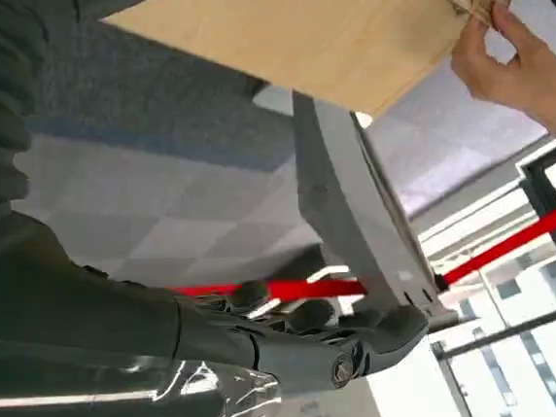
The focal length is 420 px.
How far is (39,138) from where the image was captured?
1538 millimetres

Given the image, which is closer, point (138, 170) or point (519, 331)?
point (138, 170)

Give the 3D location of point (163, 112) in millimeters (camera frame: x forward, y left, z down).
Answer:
(1598, 419, -356)

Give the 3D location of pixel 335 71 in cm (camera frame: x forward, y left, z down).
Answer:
(50.4, -7.0, -16.5)

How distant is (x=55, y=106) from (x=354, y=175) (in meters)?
1.004

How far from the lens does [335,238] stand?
1329 mm

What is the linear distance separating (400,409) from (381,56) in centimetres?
323.2

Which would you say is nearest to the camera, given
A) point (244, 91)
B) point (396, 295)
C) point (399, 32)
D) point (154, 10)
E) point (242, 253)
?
point (154, 10)

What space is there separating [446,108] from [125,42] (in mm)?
1657

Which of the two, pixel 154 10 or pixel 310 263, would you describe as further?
pixel 310 263

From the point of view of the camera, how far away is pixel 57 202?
190.3 centimetres

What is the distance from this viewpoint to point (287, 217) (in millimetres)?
2817

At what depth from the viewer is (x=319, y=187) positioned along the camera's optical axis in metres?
1.398

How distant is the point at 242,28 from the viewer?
41.2cm

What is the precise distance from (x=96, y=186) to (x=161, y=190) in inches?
11.58

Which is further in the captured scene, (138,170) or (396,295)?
(138,170)

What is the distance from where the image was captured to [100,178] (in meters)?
1.843

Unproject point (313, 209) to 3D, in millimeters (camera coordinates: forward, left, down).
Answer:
(1416, -122, 4)

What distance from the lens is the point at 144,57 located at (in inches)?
53.33

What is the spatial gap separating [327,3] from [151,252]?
241.6 cm

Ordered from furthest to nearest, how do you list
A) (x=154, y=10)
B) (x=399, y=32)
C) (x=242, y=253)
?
(x=242, y=253) > (x=399, y=32) > (x=154, y=10)

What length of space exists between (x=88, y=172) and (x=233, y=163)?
0.623m

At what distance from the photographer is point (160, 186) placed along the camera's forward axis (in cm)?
203.0
